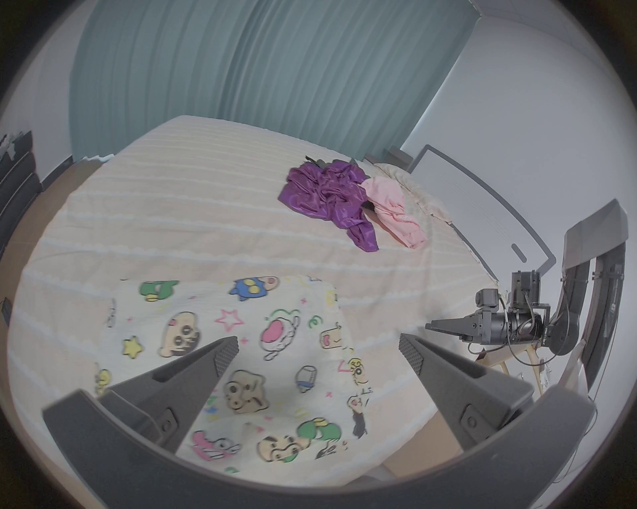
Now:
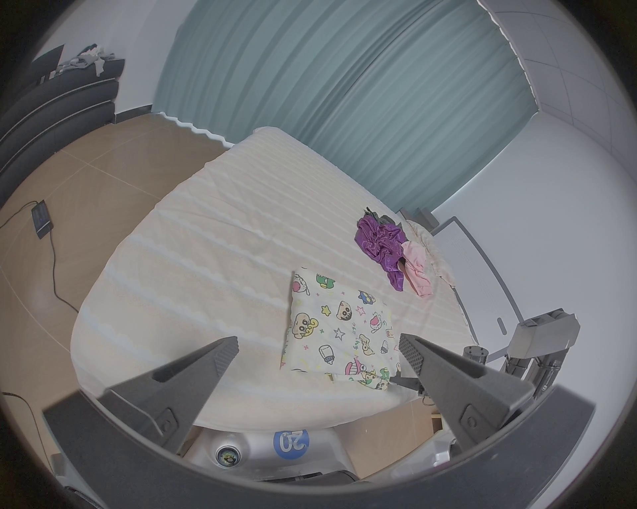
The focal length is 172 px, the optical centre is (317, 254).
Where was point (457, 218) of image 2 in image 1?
[431, 145]
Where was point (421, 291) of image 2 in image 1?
[410, 240]
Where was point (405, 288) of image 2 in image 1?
[382, 243]
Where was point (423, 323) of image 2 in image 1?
[424, 286]
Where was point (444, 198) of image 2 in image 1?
[409, 129]
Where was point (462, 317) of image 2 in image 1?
[471, 254]
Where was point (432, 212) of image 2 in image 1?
[401, 148]
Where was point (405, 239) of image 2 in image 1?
[365, 176]
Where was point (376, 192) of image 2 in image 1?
[329, 144]
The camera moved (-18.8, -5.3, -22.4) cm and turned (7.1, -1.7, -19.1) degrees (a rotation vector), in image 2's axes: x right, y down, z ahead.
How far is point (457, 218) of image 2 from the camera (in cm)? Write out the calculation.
Same point in image 1: (431, 145)
Lens distortion: too large to triangulate
Depth by eye ≈ 158.6 cm
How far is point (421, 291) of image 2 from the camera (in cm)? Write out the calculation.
Same point in image 1: (410, 240)
Lens distortion: too large to triangulate
Depth by eye ≈ 73.4 cm
